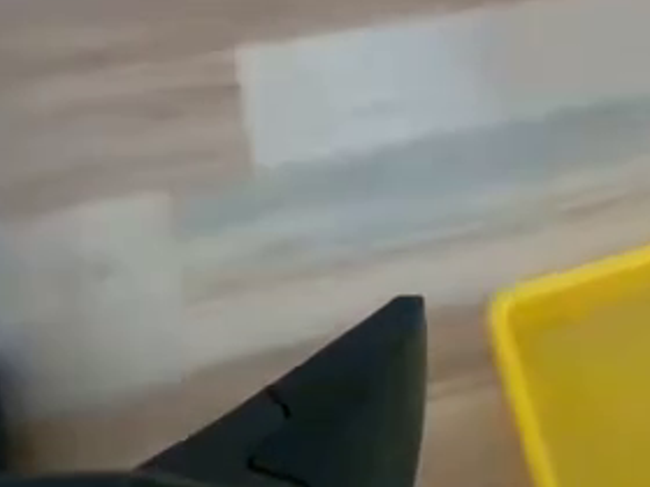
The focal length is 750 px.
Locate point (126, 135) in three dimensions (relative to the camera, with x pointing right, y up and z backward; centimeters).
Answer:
(-6.5, 3.7, -27.2)

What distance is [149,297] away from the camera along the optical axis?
0.266 meters

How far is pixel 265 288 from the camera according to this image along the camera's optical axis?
0.862 feet

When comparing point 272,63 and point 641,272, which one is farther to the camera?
point 272,63

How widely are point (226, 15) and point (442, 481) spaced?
6.94 inches

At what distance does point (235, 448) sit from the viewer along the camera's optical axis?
6.7 centimetres

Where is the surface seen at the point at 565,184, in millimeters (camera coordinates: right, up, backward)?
(85, 21, -256)

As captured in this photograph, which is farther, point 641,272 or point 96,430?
point 96,430

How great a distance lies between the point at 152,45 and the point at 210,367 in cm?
11.2

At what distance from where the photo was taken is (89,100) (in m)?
0.274

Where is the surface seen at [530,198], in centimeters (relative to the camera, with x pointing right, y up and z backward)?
(7.2, 1.6, -25.7)

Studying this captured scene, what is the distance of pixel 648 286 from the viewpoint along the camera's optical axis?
9.61 inches

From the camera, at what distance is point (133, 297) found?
0.266 metres

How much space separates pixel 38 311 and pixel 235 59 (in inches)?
4.12

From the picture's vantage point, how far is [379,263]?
0.260m

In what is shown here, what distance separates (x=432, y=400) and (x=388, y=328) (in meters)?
0.168

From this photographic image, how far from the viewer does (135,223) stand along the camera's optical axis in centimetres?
26.9

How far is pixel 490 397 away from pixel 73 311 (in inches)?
5.49

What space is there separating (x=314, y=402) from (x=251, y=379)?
7.43 inches

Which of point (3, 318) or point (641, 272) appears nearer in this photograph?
point (641, 272)

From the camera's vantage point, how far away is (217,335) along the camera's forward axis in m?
0.263
